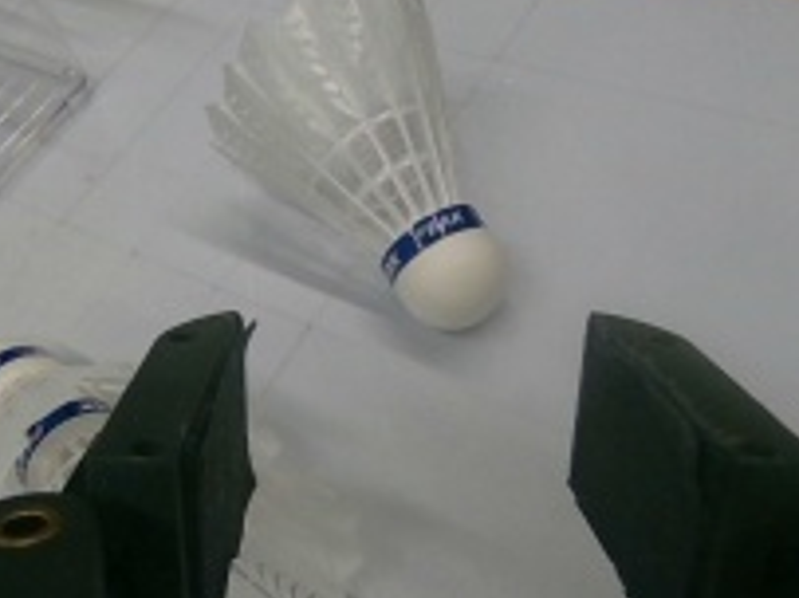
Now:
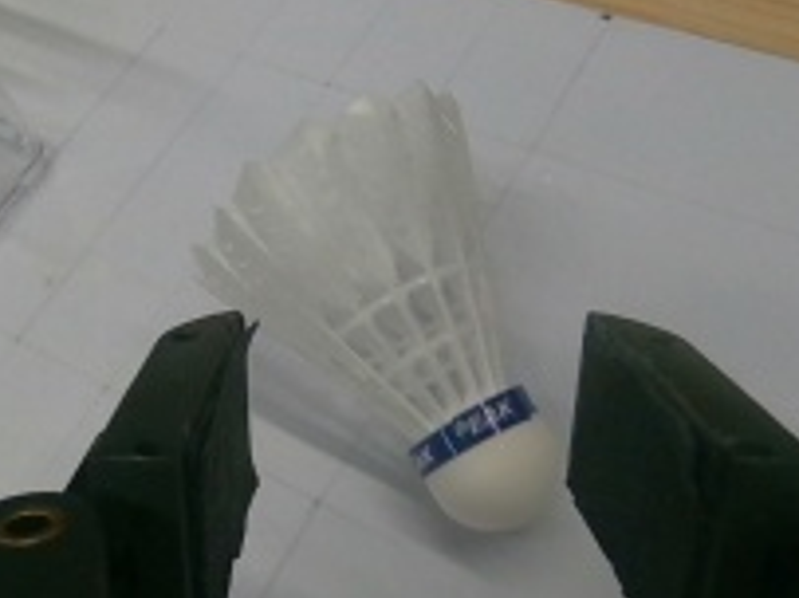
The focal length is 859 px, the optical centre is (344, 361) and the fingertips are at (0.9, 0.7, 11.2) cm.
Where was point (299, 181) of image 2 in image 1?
[290, 38]
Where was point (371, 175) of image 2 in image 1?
[347, 31]
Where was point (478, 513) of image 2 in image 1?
[439, 311]
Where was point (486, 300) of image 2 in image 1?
[443, 140]
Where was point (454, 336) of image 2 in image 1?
[415, 161]
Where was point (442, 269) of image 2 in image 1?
[405, 108]
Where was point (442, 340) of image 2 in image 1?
[405, 164]
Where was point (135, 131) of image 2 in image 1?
[164, 64]
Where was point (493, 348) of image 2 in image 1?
[449, 175]
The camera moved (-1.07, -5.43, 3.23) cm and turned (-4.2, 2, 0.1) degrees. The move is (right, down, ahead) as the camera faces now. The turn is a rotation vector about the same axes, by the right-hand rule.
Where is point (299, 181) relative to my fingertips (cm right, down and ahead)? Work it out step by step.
In image 1: (290, 38)
Lens distortion: small
Without the rotation = (290, 38) rotated by (4.2, -2, -0.1) degrees = (257, -37)
Shift in y = -37 − 181 = -218 px
Pixels from centre = -37 − 361 = -398 px
Depth = (focal length × move down − pixels from centre × move ahead) ÷ shift = (859 × (-5.43) − (-398) × 3.23) ÷ (-218) = (-4664.37 − (-1285.54)) ÷ (-218) = -3378.83 ÷ (-218) = 15.5 cm
Right of the camera = (x − centre x) × depth ÷ focal length = (299 − 344) × 15.5 ÷ 859 = -0.8 cm
Down from the camera = (y − centre y) × depth ÷ focal length = (181 − 361) × 15.5 ÷ 859 = -3.2 cm
From the fingertips = (right, down, depth) − fingertips = (-0.8, -3.2, 15.5) − (0.9, 0.7, 11.2) = (-1.7, -3.9, 4.3) cm
Between the fingers? no
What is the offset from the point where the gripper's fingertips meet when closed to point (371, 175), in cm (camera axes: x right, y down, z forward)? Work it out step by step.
In image 1: (347, 31)
Lens distortion: small
Without the rotation = (347, 31) rotated by (4.2, -2, -0.1) degrees = (316, -44)
Shift in y = -44 − 175 = -219 px
Pixels from centre = -44 − 361 = -405 px
Depth = (focal length × move down − pixels from centre × move ahead) ÷ shift = (859 × (-5.43) − (-405) × 3.23) ÷ (-219) = (-4664.37 − (-1308.15)) ÷ (-219) = -3356.22 ÷ (-219) = 15.3 cm
Right of the camera = (x − centre x) × depth ÷ focal length = (371 − 344) × 15.3 ÷ 859 = 0.5 cm
Down from the camera = (y − centre y) × depth ÷ focal length = (175 − 361) × 15.3 ÷ 859 = -3.3 cm
From the fingertips = (right, down, depth) − fingertips = (0.5, -3.3, 15.3) − (0.9, 0.7, 11.2) = (-0.4, -4.0, 4.1) cm
Between the fingers? no
